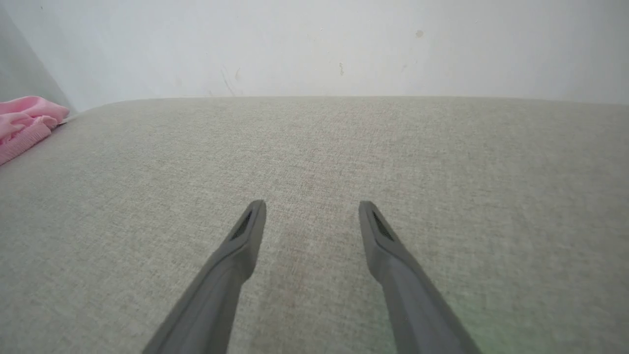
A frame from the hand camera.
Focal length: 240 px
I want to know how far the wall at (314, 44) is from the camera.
Approx. 0.420m
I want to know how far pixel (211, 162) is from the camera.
Approx. 0.188m
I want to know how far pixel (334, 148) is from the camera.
Approx. 0.180m
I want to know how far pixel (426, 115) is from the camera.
Approx. 0.215m
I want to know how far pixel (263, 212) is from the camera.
Approx. 0.102m
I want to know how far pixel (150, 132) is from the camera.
Approx. 0.272m
